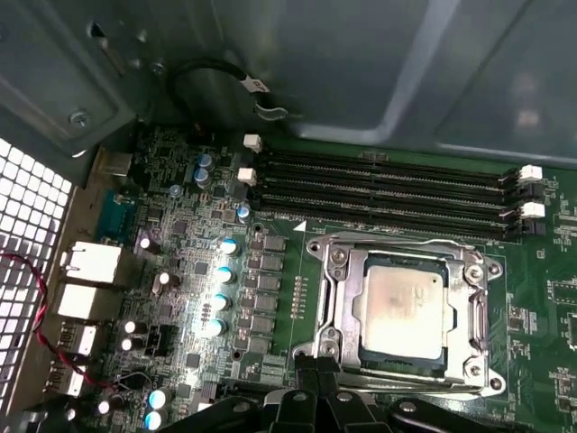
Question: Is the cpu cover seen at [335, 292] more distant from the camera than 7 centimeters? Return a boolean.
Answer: true

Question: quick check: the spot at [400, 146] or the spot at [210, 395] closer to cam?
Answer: Comparing the spot at [400, 146] with the spot at [210, 395], the nearer to the camera is the spot at [210, 395].

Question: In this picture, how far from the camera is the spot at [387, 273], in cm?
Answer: From the lens, the spot at [387, 273] is about 18 centimeters away.

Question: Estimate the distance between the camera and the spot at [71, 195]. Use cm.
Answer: The spot at [71, 195] sits 17 centimeters from the camera.

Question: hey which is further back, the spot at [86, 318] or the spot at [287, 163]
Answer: Comparing how far the spot at [86, 318] and the spot at [287, 163] are from the camera, the farther is the spot at [287, 163].

